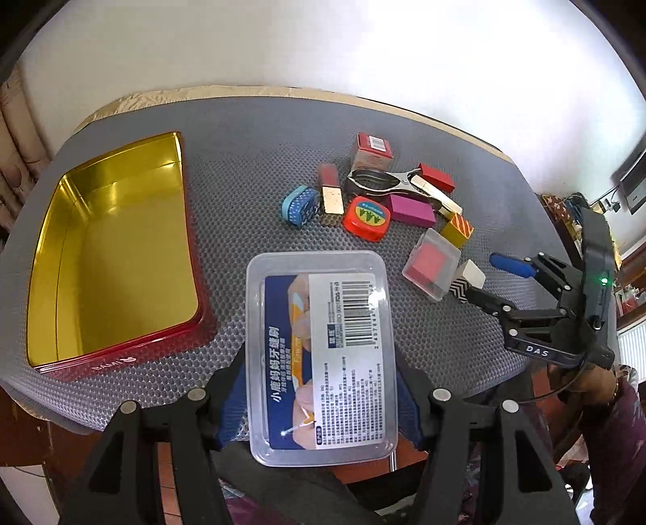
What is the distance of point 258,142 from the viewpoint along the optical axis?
1.011ft

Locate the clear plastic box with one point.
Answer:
(321, 355)

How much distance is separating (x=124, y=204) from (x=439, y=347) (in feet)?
1.318

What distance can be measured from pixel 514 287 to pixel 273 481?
1.444ft

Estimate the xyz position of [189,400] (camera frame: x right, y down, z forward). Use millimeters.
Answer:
(-46, 43, 71)

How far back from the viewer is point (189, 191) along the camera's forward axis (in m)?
0.243

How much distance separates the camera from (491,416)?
6.2cm

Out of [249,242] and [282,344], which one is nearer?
[282,344]

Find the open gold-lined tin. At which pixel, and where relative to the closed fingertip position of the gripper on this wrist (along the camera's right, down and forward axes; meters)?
[113, 258], offset (-0.217, -0.056, 0.063)

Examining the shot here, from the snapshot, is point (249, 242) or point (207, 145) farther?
point (207, 145)

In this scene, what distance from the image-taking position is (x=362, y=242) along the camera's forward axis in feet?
0.882

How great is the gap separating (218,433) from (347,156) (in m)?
0.367

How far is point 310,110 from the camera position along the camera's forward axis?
1.262 ft

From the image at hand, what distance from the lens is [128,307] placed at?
180 mm

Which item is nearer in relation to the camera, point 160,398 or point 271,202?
point 160,398

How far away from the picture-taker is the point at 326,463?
8.2cm

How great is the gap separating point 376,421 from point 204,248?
20.9cm

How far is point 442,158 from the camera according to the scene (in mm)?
427

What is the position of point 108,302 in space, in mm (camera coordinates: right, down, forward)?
(-207, 23, 176)
